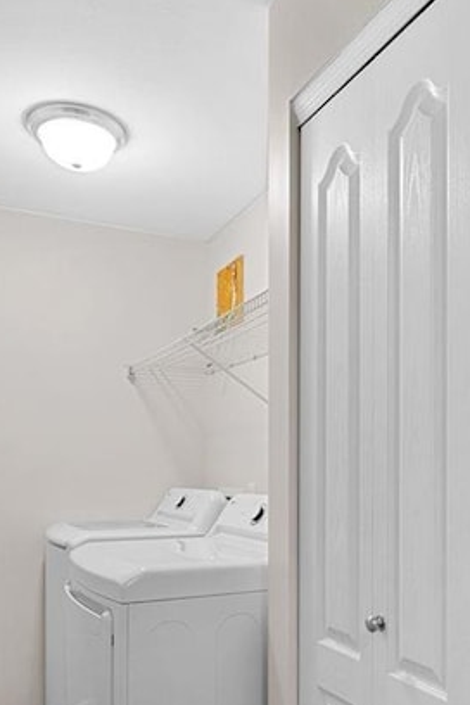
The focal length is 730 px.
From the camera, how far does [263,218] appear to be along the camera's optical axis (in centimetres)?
337

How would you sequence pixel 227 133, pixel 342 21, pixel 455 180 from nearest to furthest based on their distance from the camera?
pixel 455 180
pixel 342 21
pixel 227 133

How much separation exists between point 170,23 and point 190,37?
3.2 inches

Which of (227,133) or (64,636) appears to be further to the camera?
(227,133)

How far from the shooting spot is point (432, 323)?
4.23 feet

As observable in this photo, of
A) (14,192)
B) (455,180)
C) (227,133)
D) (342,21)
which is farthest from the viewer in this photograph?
(14,192)

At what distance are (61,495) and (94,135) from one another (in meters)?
1.70

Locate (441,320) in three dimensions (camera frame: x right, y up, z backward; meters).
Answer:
(0.37, 0.05, -1.28)

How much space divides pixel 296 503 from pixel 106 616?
57 cm

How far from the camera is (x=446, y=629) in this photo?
1176 millimetres

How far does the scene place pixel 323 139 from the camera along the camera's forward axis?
174 centimetres

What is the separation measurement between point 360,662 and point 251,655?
1.77 ft

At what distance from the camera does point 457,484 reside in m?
1.18

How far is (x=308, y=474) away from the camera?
1.69m

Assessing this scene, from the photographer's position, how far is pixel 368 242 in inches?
59.5

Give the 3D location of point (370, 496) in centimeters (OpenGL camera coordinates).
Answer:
(28, -30, -144)

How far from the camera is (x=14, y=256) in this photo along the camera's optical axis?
3666 mm

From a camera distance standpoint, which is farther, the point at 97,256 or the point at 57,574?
the point at 97,256

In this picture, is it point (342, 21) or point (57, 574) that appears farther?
point (57, 574)

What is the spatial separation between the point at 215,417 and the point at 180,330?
530 mm

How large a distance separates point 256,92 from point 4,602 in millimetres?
2466

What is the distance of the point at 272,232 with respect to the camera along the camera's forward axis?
75.8 inches

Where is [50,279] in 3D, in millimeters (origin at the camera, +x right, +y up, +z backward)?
(-892, 333, -3718)
